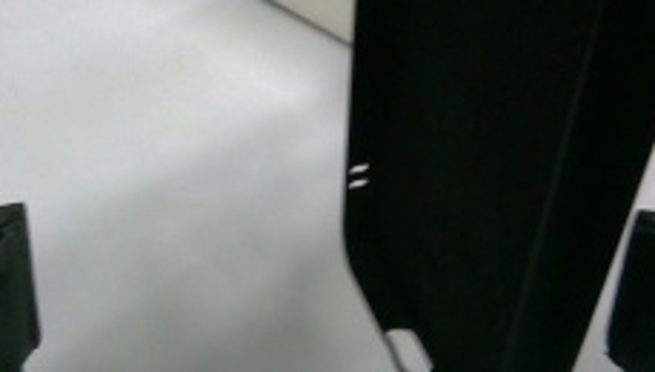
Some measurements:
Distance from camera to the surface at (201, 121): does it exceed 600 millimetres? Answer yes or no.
no

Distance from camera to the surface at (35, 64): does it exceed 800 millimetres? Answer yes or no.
no

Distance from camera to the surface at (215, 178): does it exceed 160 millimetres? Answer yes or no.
yes

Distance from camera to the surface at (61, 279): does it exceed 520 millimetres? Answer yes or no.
no

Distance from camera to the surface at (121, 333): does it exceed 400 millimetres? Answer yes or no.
no

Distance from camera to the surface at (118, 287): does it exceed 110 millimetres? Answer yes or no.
yes

